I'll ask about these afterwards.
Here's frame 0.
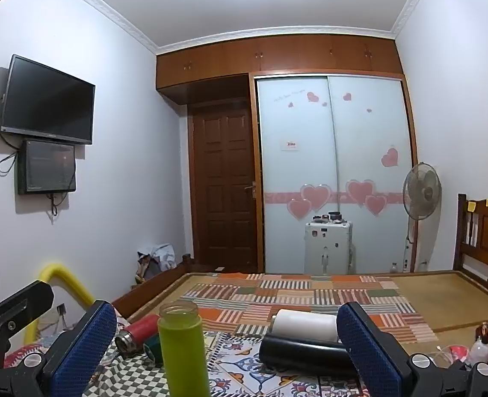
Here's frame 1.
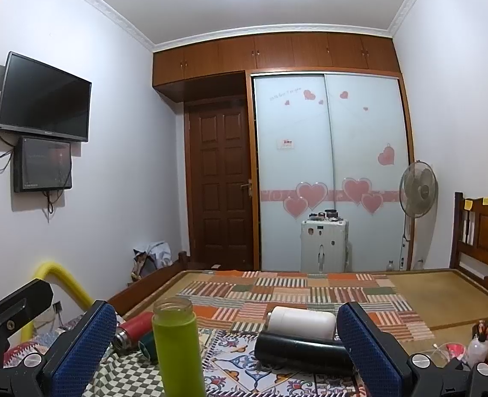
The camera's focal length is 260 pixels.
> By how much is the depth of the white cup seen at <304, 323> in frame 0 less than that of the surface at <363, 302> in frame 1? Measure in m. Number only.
0.59
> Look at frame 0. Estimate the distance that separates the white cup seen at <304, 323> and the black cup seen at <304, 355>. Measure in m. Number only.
0.08
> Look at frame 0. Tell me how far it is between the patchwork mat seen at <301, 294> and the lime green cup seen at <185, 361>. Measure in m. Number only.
1.05
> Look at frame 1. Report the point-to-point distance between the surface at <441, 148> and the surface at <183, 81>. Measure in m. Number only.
2.41
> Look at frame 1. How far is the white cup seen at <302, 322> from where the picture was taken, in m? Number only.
0.45
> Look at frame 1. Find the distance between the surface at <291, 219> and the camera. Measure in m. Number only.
2.35
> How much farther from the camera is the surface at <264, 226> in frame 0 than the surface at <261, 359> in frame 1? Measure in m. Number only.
1.99
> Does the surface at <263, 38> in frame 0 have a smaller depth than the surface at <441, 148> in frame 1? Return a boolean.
False
